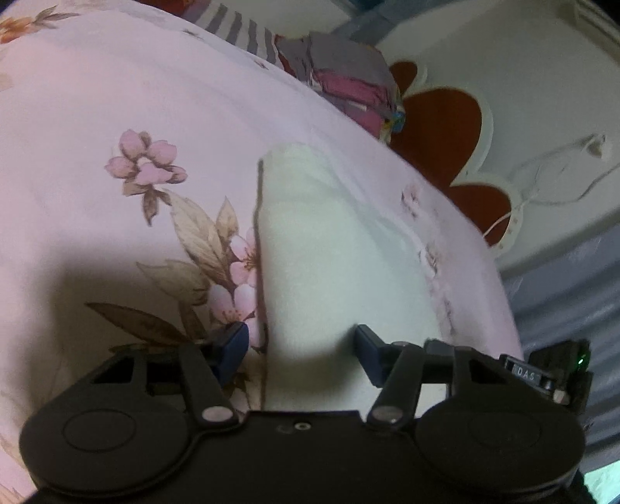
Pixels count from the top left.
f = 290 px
Is it the case that the spot at (426, 102) lies farther from the camera than the spot at (172, 240)?
[a] No
[b] Yes
[b] Yes

which is nearer, the spot at (79, 247) or the spot at (422, 249)
[a] the spot at (422, 249)
[b] the spot at (79, 247)
[b] the spot at (79, 247)

Is the spot at (152, 209) or is the spot at (519, 152) the farther one from the camera?
[a] the spot at (519, 152)
[b] the spot at (152, 209)
[a] the spot at (519, 152)

What's the range from the camera to the spot at (104, 190)?
[a] 4.5 in
[b] 18.6 in
[c] 9.2 in
[a] 4.5 in

